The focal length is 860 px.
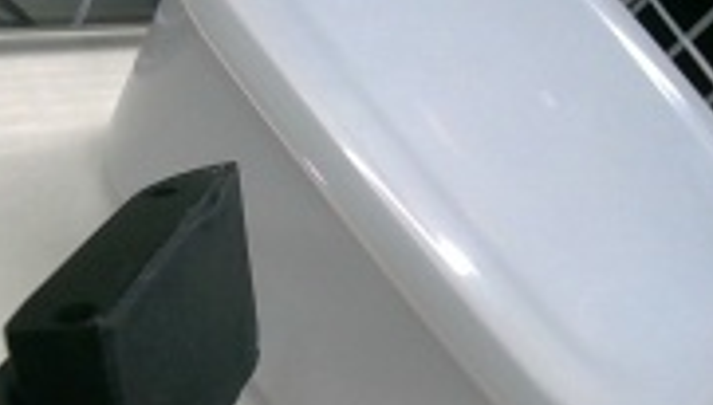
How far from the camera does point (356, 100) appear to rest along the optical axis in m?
0.31

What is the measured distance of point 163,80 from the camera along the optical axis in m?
0.36

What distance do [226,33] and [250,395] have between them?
0.537ft

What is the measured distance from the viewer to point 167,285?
0.09 metres

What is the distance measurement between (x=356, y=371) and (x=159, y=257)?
10.50 inches

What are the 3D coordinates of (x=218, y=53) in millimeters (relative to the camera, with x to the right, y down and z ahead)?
(-47, -53, 314)

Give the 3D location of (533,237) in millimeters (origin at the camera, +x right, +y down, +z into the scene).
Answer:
(66, 13, 311)

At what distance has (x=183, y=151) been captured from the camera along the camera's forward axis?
361 millimetres

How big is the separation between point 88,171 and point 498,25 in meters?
0.20

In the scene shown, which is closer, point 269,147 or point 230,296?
point 230,296

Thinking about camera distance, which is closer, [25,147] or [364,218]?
[364,218]

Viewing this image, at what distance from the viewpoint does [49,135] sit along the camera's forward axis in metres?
0.42

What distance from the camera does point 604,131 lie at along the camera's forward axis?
0.37 m

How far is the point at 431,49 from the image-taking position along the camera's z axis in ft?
1.13

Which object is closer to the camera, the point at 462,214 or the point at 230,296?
the point at 230,296

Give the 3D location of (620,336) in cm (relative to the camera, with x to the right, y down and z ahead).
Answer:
(9.7, 4.9, 30.1)

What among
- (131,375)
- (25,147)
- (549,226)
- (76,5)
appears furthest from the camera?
(76,5)

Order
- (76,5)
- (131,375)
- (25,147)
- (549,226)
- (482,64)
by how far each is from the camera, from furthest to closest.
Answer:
(76,5) → (25,147) → (482,64) → (549,226) → (131,375)

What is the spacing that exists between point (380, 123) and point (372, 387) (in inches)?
4.31

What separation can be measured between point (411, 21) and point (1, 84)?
0.20 meters

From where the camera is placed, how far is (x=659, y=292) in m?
0.33

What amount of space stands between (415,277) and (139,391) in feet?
0.69

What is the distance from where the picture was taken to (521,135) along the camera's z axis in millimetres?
341
